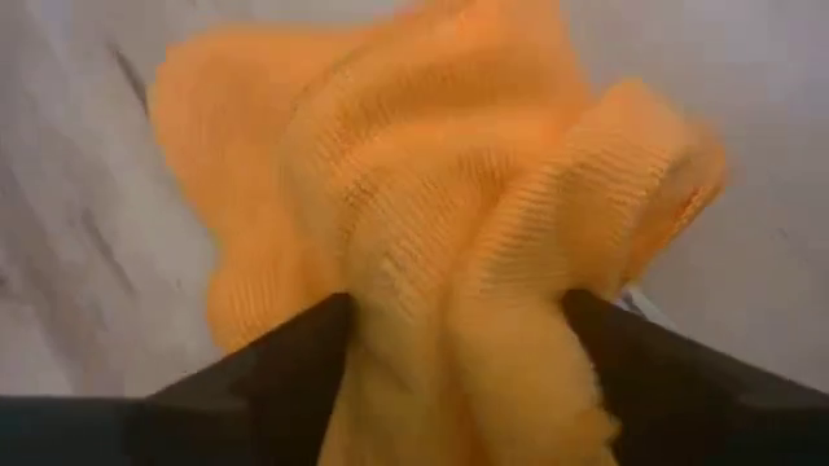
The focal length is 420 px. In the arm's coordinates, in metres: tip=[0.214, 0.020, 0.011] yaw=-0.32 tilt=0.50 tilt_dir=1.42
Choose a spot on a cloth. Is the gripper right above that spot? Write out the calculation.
Cloth: pixel (441, 194)
Spot straight below the gripper: (457, 307)
Offset right in the image ≈ -0.004 m
Offset up in the image ≈ 0.027 m
Image right, in the arm's axes = (cos(yaw), sin(yaw)) = (cos(-0.32), sin(-0.32)) = (0.949, -0.315)
Image up, in the arm's axes = (-sin(yaw), cos(yaw)) = (0.315, 0.949)
Move = offset right × image right + offset up × image up = -0.004 × (0.949, -0.315) + 0.027 × (0.315, 0.949) = (0.005, 0.027) m
Goal = tip + move = (0.214, 0.020) + (0.005, 0.027) = (0.219, 0.047) m
Length of the move = √(0.005² + 0.027²) = 0.027 m
Lined up (within 0.02 m)? 0.027 ≥ 0.02, so no
